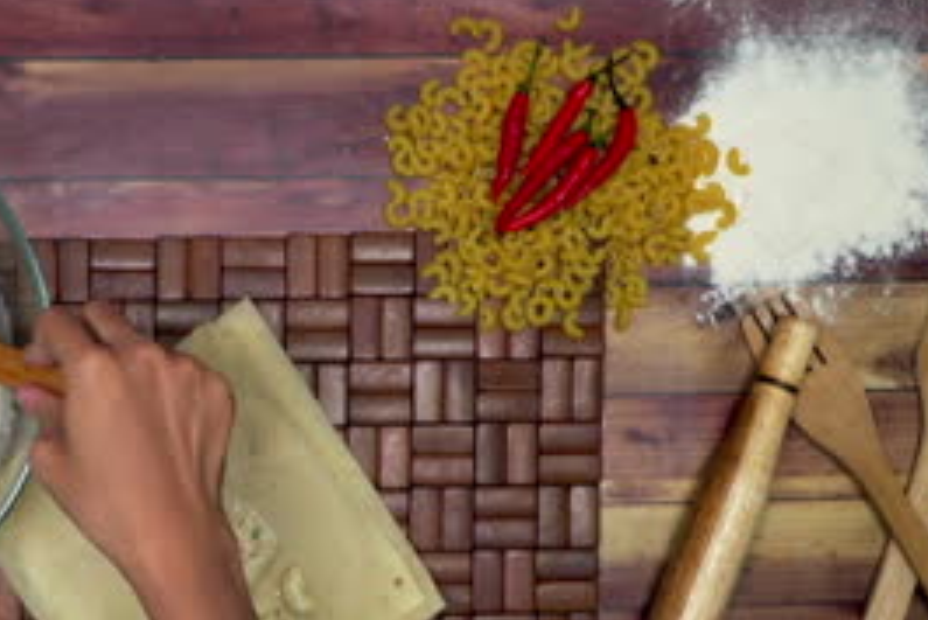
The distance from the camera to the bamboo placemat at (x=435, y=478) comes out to 118.5 centimetres.
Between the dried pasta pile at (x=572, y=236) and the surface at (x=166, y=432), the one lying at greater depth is the dried pasta pile at (x=572, y=236).
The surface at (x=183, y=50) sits 119.5 centimetres from the camera.
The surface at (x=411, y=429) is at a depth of 118.7 centimetres.
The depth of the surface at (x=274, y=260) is 117.7 centimetres.
